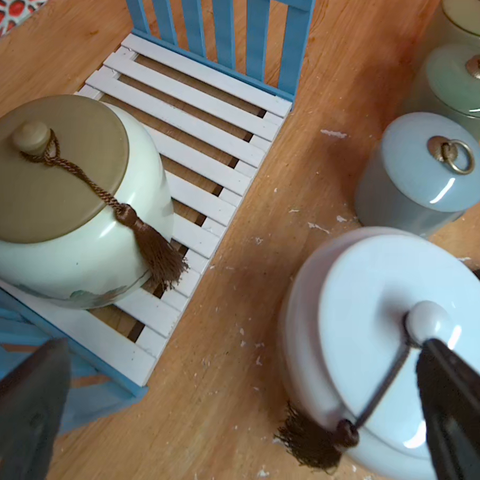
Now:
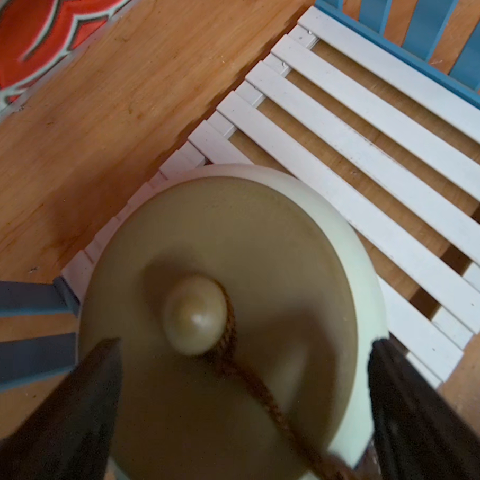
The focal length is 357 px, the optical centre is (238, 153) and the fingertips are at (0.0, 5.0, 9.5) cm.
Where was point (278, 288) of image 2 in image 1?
[84, 129]
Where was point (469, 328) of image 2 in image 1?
[239, 194]
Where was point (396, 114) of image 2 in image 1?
[194, 91]
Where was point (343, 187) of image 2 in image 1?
[163, 136]
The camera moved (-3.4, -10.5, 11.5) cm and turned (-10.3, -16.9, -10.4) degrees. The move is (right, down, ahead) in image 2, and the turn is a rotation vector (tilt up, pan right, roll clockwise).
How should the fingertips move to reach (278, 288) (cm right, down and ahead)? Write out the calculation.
In image 1: (84, 129)
Lens distortion: small
With the camera's turn undone = (84, 129) rotated by (10.3, 16.9, 10.4) degrees = (207, 50)
Disparity in y = 50 − 288 = -238 px
Pixels from centre = 50 − 153 = -103 px
Depth = (focal length × move down − pixels from centre × move ahead) / disparity = (357 × (-10.5) − (-103) × 11.5) / (-238) = (-3748.5 − (-1184.5)) / (-238) = -2564 / (-238) = 10.8 cm
Right of the camera ≈ 1.2 cm
Down from the camera ≈ 3.8 cm
From the fingertips = (right, down, depth) − fingertips = (1.2, 3.8, 10.8) − (0.0, 5.0, 9.5) = (1.2, -1.2, 1.3) cm
Between the fingers? no
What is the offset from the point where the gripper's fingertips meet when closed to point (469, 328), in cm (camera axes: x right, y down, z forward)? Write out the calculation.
In image 1: (239, 194)
Lens distortion: small
With the camera's turn undone = (239, 194) rotated by (10.3, 16.9, 10.4) degrees = (345, 139)
Disparity in y = 139 − 328 = -189 px
Pixels from centre = 139 − 153 = -14 px
Depth = (focal length × move down − pixels from centre × move ahead) / disparity = (357 × (-10.5) − (-14) × 11.5) / (-189) = (-3748.5 − (-161)) / (-189) = -3587.5 / (-189) = 19.0 cm
Right of the camera ≈ 12.3 cm
Down from the camera ≈ 8.8 cm
From the fingertips = (right, down, depth) − fingertips = (12.3, 8.8, 19.0) − (0.0, 5.0, 9.5) = (12.3, 3.8, 9.5) cm
Between the fingers? no
